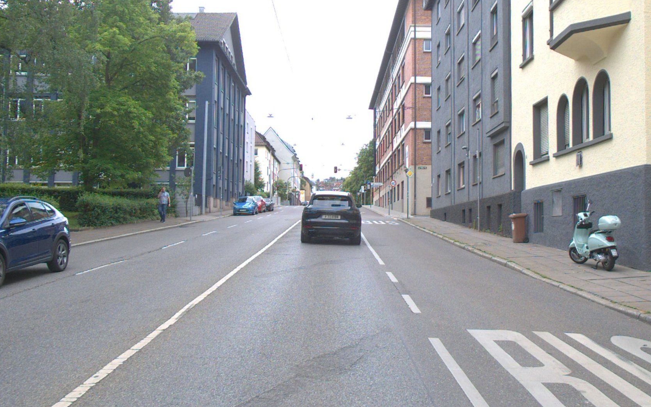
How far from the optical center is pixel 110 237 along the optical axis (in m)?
23.8

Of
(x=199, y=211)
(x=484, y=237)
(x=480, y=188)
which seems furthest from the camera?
(x=199, y=211)

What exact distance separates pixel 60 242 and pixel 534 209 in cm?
1399

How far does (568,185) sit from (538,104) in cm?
380

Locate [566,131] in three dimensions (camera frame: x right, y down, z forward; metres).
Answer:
(7.06, -2.00, 18.05)

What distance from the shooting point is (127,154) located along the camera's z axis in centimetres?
3302

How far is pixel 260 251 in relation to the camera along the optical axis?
17160 millimetres

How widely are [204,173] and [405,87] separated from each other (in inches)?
818

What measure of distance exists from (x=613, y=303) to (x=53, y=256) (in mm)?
10497

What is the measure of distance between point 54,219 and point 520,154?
51.3ft

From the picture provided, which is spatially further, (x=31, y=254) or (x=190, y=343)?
(x=31, y=254)

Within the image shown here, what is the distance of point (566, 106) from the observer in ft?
59.2

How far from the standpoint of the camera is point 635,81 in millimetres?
13432

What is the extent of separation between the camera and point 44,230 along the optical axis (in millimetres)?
12554

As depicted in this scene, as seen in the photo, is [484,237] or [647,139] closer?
[647,139]

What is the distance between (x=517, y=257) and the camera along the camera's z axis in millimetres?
16013

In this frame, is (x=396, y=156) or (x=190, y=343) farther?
(x=396, y=156)

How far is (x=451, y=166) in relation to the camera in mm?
34840

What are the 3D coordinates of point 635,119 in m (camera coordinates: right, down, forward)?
(6.77, -1.75, 13.42)

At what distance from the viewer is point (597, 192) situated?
598 inches

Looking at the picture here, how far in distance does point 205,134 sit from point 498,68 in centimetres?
3029

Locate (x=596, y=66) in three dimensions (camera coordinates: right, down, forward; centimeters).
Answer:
(676, -324, 1534)

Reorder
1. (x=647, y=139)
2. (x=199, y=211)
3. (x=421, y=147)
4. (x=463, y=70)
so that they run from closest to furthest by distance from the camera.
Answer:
(x=647, y=139)
(x=463, y=70)
(x=199, y=211)
(x=421, y=147)
